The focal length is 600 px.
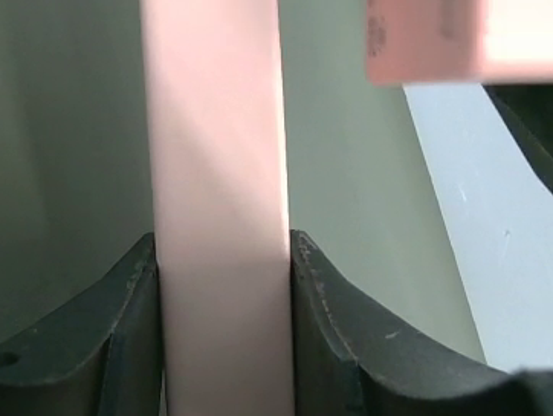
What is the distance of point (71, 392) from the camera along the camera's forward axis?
6.2cm

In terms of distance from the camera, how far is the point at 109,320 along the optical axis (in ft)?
0.294

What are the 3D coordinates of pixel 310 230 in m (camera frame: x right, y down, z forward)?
(0.014, 0.009, 0.254)

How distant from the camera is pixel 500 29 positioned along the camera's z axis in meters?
0.088

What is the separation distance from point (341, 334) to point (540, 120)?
94 millimetres

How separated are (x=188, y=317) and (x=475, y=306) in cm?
45.6

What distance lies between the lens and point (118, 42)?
165 millimetres

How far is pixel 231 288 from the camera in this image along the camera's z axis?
120 mm

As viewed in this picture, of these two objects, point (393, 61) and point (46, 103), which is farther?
point (46, 103)

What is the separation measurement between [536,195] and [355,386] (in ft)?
1.443

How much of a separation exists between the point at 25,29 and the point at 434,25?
0.312ft

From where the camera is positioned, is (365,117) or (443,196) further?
(443,196)

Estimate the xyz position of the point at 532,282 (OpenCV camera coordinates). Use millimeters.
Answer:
(205, 59, 505)

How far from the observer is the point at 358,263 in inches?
11.70

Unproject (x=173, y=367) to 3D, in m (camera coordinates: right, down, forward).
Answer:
(-0.021, 0.033, 0.123)

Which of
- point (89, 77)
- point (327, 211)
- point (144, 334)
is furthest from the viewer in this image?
point (327, 211)

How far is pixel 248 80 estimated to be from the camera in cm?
11.3

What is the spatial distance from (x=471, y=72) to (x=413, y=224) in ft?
1.011

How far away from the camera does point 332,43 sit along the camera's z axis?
31.0 cm

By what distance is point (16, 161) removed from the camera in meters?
0.130

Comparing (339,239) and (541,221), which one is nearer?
(339,239)

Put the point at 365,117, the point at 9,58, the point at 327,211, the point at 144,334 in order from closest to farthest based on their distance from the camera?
the point at 144,334 < the point at 9,58 < the point at 327,211 < the point at 365,117
